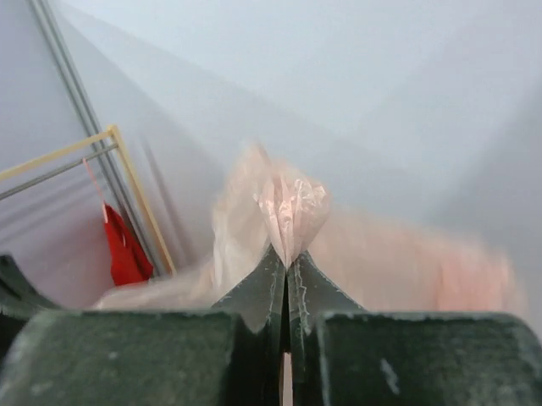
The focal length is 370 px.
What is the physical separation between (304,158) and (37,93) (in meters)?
0.625

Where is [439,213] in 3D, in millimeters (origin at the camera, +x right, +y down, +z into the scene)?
(328, 21, 690)

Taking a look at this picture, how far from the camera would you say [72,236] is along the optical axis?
92.9 centimetres

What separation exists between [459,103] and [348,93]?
189 millimetres

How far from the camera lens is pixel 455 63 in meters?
0.567

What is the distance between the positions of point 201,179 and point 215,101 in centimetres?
20.9

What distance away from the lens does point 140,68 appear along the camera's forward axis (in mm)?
835

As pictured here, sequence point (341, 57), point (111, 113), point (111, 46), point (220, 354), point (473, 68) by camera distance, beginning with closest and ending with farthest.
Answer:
point (220, 354) < point (473, 68) < point (341, 57) < point (111, 46) < point (111, 113)

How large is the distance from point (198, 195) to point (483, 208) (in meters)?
0.643

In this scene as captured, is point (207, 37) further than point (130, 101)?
No

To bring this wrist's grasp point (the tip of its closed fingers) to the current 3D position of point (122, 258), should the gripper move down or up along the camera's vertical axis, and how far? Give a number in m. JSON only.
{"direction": "down", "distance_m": 0.124}

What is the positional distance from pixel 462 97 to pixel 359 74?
0.177 metres

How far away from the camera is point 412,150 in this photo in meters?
0.658

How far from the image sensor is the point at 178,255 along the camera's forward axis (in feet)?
3.564

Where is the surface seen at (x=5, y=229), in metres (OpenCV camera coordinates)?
(-0.559, 0.057, 0.799)

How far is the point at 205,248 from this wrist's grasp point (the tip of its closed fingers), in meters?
0.897

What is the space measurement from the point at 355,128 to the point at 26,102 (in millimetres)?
719

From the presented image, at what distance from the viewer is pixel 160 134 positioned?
2.949 feet

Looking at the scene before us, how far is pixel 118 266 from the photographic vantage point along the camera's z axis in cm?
95.8

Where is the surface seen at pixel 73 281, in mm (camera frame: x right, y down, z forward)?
(-489, 195, 930)

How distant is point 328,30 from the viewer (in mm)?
629

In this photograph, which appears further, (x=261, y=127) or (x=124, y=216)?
(x=124, y=216)

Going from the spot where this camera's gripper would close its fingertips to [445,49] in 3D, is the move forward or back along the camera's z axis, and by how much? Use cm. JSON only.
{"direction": "forward", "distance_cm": 41.5}

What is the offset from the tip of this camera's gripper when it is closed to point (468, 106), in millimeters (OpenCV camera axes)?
(321, -178, 436)

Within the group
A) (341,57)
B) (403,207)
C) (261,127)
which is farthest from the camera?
(261,127)

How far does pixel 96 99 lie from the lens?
93.3 cm

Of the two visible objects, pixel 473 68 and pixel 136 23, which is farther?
pixel 136 23
